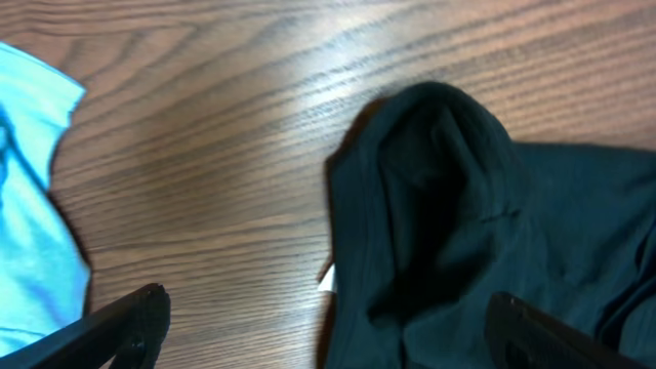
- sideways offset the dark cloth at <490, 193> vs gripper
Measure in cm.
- Roughly 8.0cm right.
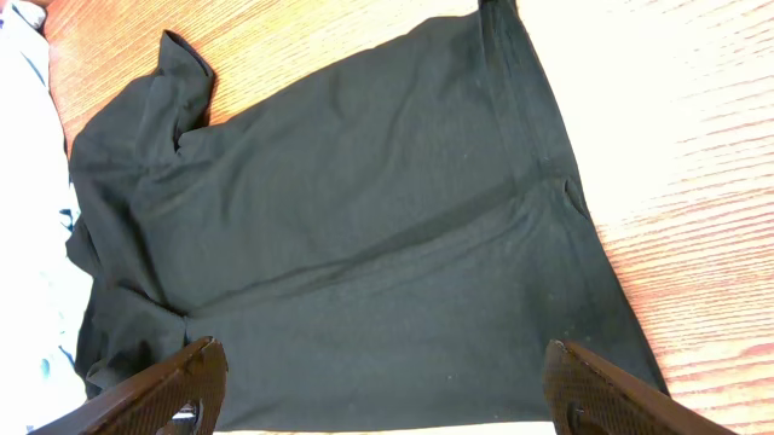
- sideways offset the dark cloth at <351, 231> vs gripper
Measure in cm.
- Roughly 3.0cm left.
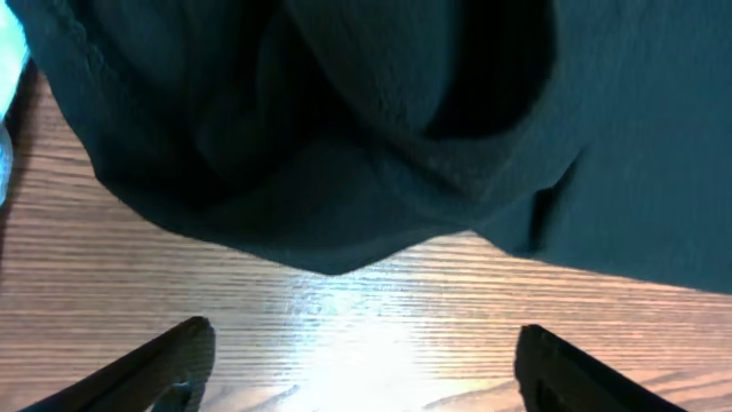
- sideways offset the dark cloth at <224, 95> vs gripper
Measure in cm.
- Roughly 4.9cm left.
